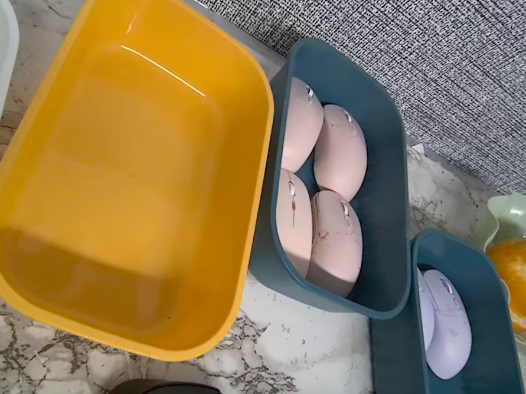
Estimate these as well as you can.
* **estimated width of the yellow box @ [133, 202]:** 0.159m.
* **distance camera to the yellow box @ [133, 202]:** 0.307m.
